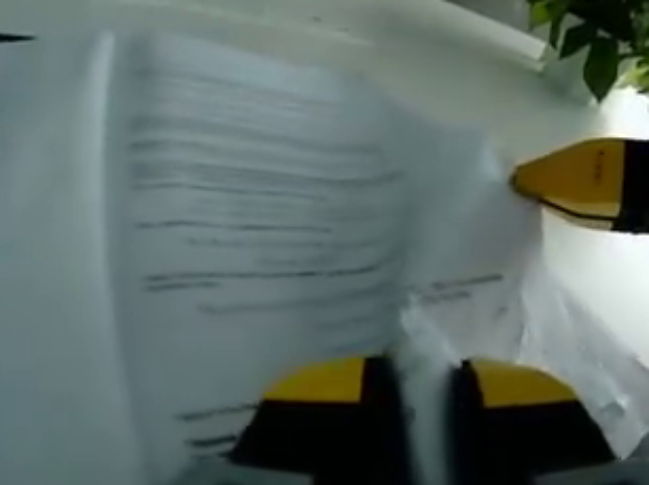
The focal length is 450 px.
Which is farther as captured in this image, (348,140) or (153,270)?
(348,140)

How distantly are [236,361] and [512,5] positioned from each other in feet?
9.936

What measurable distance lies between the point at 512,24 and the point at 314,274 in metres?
2.924

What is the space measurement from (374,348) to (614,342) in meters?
0.121

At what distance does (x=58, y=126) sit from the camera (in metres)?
0.162

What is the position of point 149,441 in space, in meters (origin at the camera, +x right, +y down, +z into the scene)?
(-0.044, 0.049, 0.095)

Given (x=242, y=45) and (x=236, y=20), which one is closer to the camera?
(x=242, y=45)

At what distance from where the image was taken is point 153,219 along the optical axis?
0.145 m

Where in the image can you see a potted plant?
(630, 5)

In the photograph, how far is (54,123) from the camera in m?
0.161

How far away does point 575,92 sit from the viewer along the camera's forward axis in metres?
0.622

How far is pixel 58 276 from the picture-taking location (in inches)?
4.61

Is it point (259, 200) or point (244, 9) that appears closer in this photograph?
point (259, 200)

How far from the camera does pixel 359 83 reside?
0.305 m

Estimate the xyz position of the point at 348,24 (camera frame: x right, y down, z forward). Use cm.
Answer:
(2.1, -24.9, 47.1)

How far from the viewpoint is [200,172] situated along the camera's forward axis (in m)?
0.170

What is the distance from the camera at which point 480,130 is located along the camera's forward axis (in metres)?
0.345

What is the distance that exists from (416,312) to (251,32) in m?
0.299
